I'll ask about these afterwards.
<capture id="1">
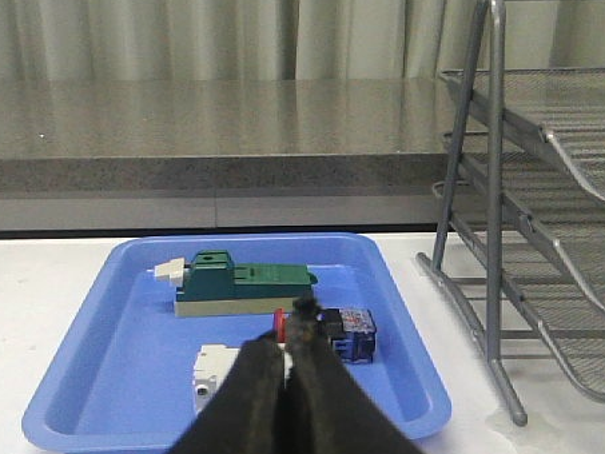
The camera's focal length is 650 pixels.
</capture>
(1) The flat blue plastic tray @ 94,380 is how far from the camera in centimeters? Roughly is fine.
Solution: 47 cm
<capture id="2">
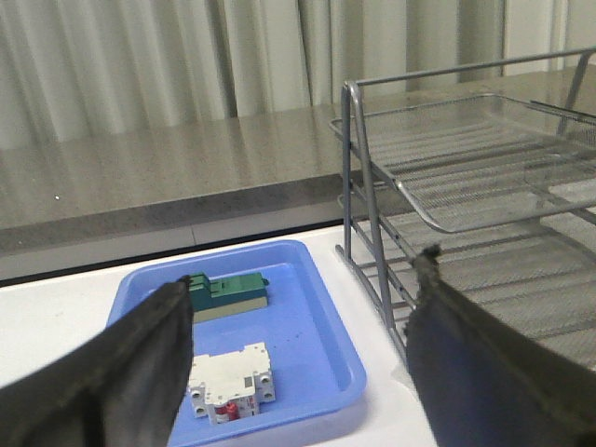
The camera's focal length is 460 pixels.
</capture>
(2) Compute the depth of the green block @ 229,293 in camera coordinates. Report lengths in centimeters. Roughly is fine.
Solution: 56 cm
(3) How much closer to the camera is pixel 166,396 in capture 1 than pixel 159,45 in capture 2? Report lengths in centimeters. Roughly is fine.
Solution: 71 cm
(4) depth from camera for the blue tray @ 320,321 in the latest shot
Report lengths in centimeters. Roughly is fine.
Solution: 52 cm
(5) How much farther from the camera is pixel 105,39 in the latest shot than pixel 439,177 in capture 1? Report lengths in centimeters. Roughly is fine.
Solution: 40 cm
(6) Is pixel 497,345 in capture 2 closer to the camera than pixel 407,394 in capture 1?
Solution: yep
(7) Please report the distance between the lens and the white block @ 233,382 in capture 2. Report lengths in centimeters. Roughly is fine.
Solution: 41 cm
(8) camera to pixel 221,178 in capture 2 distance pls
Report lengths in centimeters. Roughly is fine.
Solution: 79 cm
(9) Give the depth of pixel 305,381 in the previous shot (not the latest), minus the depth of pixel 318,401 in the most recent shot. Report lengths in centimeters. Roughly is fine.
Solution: -29 cm
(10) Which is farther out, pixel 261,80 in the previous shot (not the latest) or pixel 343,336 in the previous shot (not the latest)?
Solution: pixel 261,80 in the previous shot (not the latest)
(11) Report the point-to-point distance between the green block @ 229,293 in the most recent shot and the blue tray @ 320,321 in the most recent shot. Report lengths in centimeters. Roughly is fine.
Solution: 12 cm
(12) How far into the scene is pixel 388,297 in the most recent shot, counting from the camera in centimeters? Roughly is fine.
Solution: 49 cm
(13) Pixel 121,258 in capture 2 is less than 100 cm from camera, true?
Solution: yep
